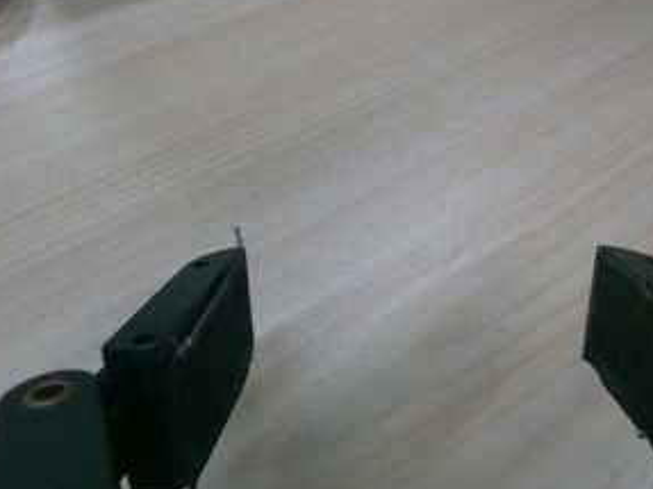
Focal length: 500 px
| camera range to pixel 554,139 | 149 mm. |
| sensor-to-pixel 574,253 distance | 132 mm. |
| pixel 485,333 distance to camera | 122 mm. |
| camera depth of pixel 633,349 | 72 mm. |
| pixel 633,349–pixel 453,264 distance | 60 mm. |
| farther one between pixel 251,426 and pixel 85,183 | Pixel 85,183. |
